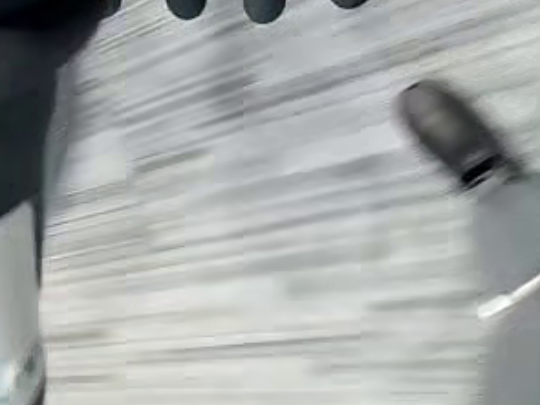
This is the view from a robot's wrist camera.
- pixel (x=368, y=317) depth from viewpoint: 677mm.
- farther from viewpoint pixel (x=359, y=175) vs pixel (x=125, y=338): Pixel (x=125, y=338).
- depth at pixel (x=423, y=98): 573mm.
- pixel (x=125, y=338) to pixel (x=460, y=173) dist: 532mm.
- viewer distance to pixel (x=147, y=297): 805mm.
